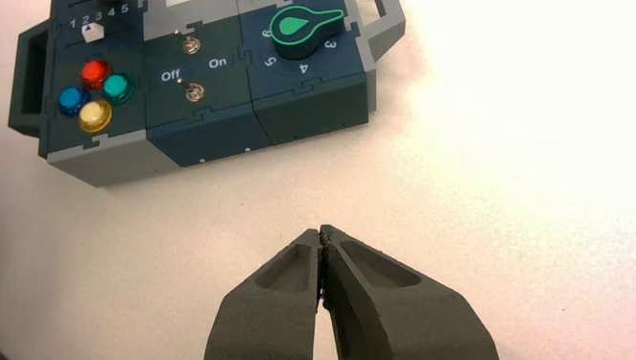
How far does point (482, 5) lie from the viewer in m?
0.455

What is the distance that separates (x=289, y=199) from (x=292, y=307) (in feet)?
1.085

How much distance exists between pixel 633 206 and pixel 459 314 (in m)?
0.379

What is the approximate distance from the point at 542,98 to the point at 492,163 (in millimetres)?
86

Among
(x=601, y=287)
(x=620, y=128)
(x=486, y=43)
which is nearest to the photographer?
(x=601, y=287)

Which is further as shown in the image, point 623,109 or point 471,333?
point 623,109

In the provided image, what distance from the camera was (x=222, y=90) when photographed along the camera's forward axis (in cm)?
35.9

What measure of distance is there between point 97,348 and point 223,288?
138mm

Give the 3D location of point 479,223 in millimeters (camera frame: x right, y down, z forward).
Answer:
(145, 39, 379)

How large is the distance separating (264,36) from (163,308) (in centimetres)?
27.8

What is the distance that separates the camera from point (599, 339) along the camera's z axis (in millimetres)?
338

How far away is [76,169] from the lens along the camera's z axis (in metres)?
0.379

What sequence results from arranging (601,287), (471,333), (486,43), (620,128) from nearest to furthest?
1. (471,333)
2. (601,287)
3. (620,128)
4. (486,43)

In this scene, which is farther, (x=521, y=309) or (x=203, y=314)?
(x=203, y=314)

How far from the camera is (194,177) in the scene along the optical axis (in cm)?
43.2

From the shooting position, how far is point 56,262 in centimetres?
42.0

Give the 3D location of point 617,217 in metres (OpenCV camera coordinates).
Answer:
(0.257, 0.032, 0.366)

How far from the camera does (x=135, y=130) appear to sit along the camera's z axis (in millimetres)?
357

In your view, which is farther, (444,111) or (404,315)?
(444,111)

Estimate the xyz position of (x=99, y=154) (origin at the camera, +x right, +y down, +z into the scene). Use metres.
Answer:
(-0.201, -0.024, 0.360)

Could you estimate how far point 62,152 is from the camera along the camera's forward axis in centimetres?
36.0

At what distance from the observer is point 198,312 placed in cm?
38.5

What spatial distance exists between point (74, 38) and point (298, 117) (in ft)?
0.832
